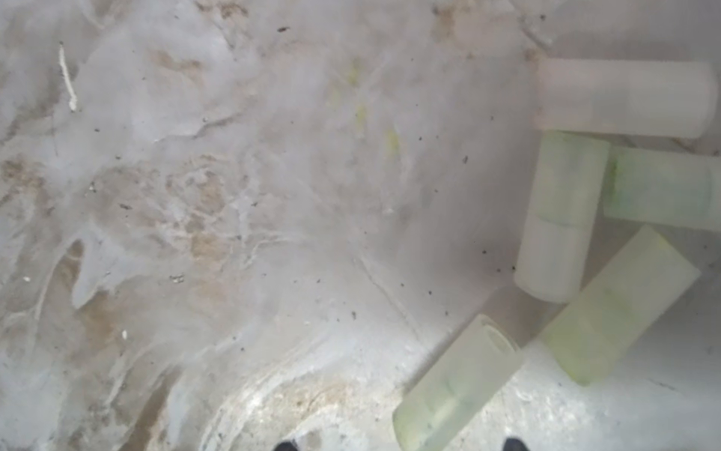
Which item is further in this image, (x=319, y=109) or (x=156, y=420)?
(x=156, y=420)

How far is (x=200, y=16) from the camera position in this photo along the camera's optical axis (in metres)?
0.14

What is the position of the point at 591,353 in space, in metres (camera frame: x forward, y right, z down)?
(0.113, 0.052, 0.027)

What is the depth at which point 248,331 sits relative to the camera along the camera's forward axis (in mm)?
157

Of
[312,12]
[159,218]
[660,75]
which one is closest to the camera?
[660,75]

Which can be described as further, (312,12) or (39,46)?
(39,46)

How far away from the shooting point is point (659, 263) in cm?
10.5

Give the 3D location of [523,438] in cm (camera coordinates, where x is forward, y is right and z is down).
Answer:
(13.5, 4.4, 5.2)

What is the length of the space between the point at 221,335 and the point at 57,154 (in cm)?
7.6

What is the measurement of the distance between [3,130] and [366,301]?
131mm

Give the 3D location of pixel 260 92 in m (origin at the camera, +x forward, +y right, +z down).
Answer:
(0.142, -0.028, -0.035)

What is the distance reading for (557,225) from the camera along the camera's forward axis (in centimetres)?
11.2

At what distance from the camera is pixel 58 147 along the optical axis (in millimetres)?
167

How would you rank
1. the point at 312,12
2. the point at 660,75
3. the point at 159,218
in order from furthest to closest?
1. the point at 159,218
2. the point at 312,12
3. the point at 660,75

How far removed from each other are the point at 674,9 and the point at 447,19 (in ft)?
0.17

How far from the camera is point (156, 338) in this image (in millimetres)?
168

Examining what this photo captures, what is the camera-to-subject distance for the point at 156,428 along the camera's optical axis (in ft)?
0.57

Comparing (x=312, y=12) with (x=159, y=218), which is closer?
(x=312, y=12)

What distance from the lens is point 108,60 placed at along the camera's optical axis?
6.12 inches

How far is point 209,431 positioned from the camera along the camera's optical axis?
0.549 ft

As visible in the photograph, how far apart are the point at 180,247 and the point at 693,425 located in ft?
0.48

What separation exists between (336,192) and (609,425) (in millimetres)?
90

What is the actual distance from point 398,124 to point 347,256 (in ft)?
0.12
